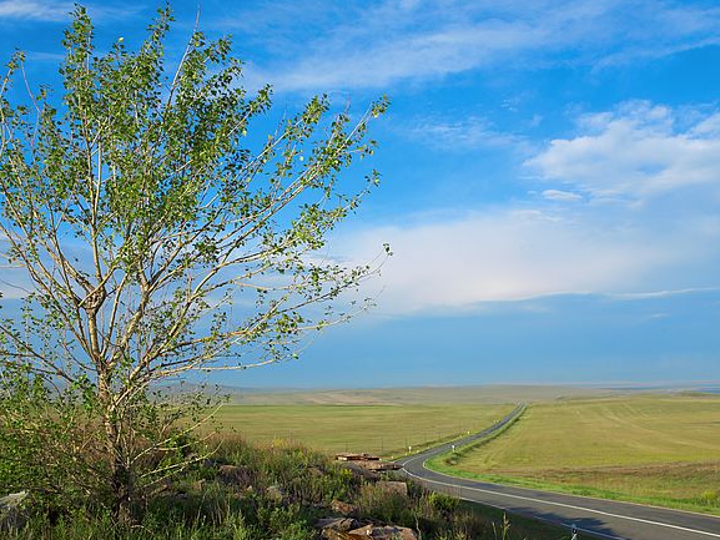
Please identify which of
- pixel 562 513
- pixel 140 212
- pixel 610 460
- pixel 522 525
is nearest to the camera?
pixel 140 212

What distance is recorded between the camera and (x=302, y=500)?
14542mm

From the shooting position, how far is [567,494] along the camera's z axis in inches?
1621

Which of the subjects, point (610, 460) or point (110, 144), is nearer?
point (110, 144)

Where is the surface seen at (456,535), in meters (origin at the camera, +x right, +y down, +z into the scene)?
(2.09, 5.80, 14.46)

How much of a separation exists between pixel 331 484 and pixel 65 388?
8054mm

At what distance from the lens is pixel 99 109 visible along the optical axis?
34.9ft

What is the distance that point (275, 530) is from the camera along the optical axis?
37.7 feet

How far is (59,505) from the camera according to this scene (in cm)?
1042

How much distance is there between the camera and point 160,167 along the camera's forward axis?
10.6 metres

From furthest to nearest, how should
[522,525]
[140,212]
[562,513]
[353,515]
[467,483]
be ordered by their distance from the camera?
1. [467,483]
2. [562,513]
3. [522,525]
4. [353,515]
5. [140,212]

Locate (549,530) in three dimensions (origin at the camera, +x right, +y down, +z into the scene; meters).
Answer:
(6.85, 9.43, 23.93)

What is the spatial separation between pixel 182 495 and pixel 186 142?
6.91m

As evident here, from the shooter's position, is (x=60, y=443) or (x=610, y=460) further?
(x=610, y=460)

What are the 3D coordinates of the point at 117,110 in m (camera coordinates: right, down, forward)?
(-3.68, -2.43, 10.17)

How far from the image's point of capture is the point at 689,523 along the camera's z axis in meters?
29.2

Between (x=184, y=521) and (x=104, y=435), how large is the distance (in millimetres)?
1894

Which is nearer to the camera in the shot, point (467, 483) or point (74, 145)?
point (74, 145)

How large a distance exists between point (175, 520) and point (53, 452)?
90.4 inches

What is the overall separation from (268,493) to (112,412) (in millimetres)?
4734

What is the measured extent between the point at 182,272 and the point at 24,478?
12.7ft

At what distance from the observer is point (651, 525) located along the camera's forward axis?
28025 mm

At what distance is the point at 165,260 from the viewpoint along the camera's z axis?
1077cm
